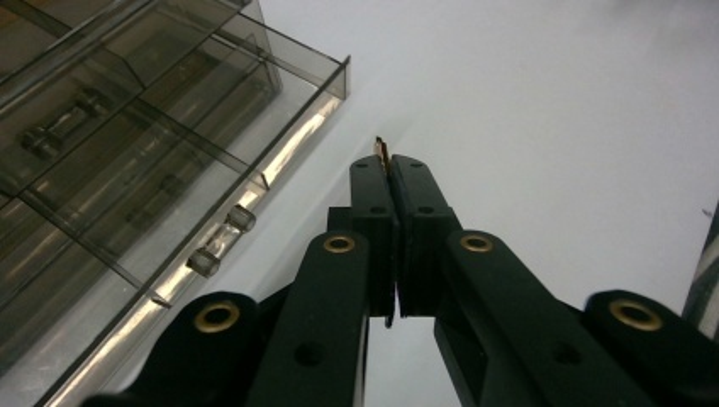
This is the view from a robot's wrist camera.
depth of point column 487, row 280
0.066m
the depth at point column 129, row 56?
0.163m
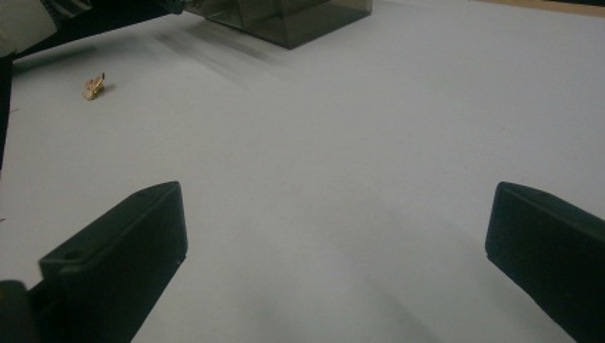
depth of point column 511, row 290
0.135m
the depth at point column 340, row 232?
0.167m
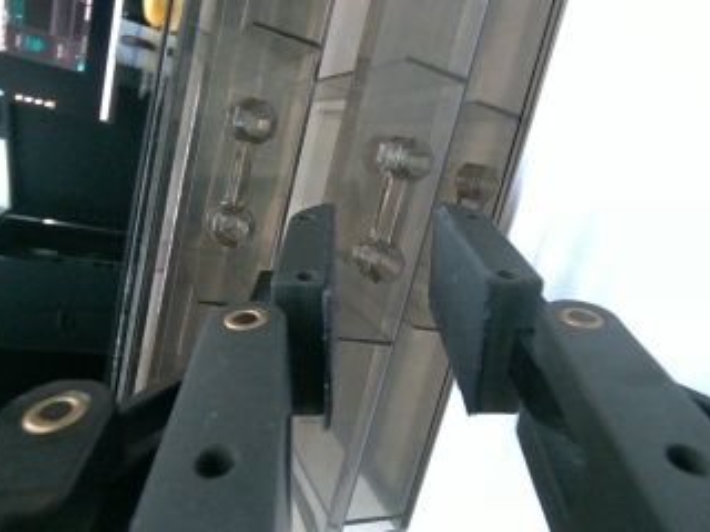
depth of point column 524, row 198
0.153m
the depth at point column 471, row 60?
0.138m
